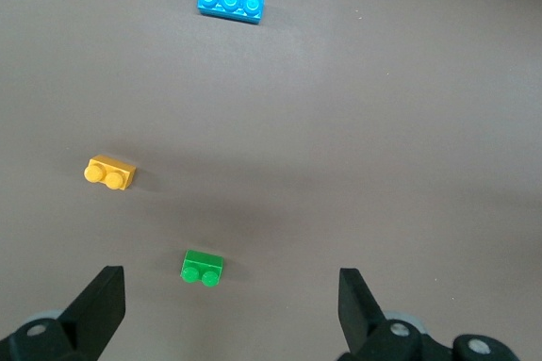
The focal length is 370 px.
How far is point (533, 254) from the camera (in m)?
0.671
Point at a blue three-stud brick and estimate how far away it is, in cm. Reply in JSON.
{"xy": [231, 5], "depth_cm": 52.2}
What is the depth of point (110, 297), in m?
0.144
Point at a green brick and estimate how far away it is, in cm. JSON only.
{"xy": [202, 267], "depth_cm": 58.5}
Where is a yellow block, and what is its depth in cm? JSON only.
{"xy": [106, 170], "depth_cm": 55.2}
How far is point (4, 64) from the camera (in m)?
0.555
